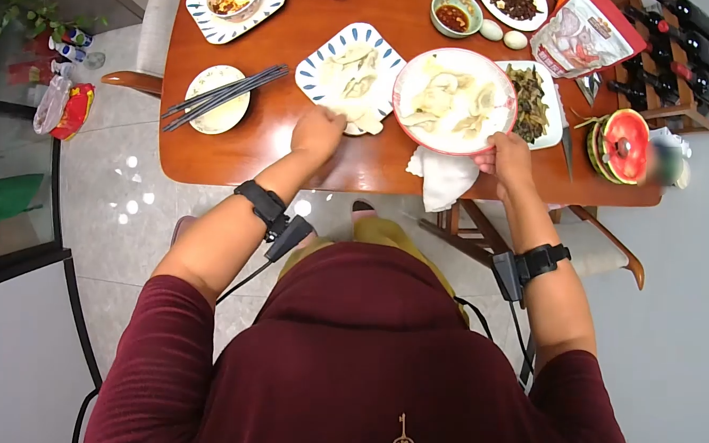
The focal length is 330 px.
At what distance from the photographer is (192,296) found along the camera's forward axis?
11.05 inches

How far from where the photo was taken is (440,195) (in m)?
0.591

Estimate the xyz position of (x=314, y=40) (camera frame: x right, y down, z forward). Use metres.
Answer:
(-0.080, -0.349, 0.557)

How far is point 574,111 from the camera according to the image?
60.4 centimetres

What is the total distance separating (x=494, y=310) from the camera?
5.074ft

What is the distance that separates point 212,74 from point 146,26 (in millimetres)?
259

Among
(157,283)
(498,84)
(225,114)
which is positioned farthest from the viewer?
(225,114)

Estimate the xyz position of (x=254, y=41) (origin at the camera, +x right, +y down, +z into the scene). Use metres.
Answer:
(-0.200, -0.354, 0.553)

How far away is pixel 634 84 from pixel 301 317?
93.2cm

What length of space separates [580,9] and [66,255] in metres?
2.299

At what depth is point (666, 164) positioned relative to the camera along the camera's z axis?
1.869ft

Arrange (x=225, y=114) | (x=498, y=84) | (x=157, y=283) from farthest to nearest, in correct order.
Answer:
(x=225, y=114)
(x=498, y=84)
(x=157, y=283)

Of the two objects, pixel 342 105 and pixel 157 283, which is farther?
pixel 342 105

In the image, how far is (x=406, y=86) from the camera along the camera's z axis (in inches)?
20.45

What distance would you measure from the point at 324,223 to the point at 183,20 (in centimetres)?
96.5

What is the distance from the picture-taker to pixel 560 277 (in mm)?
346

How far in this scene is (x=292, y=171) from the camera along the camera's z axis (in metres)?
0.409

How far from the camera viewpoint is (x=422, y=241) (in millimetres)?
1426

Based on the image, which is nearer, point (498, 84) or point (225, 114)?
point (498, 84)

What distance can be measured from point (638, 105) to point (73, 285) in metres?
2.500

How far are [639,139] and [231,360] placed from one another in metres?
0.856

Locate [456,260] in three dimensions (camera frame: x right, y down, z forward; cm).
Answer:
(47.1, 17.9, 145.4)
